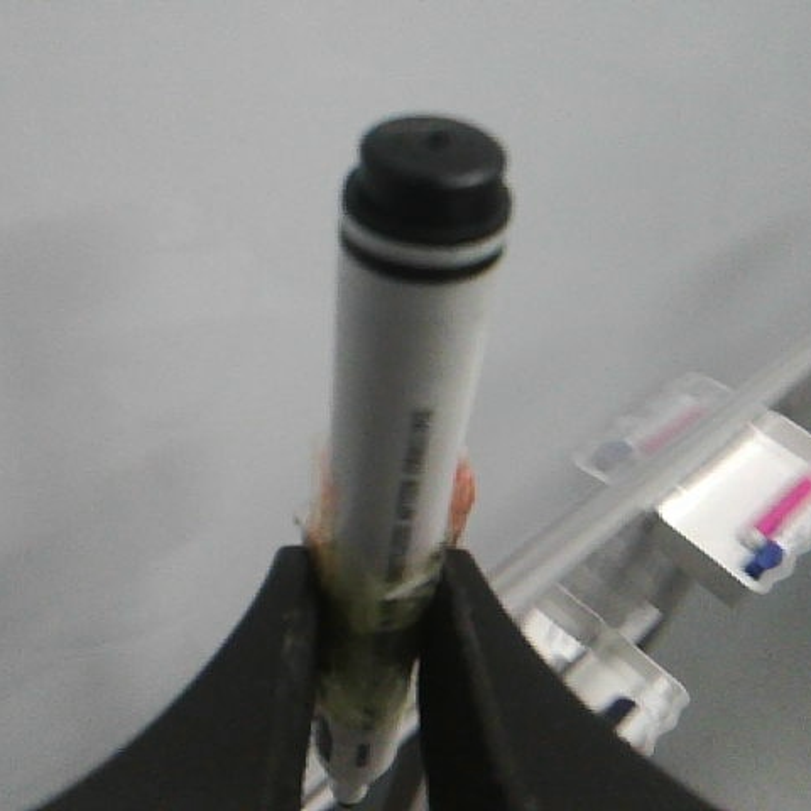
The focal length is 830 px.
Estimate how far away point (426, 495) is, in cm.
8.7
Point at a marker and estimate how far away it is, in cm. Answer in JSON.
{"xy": [426, 215], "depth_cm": 6.6}
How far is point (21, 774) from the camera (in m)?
0.185
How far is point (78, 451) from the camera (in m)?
0.138
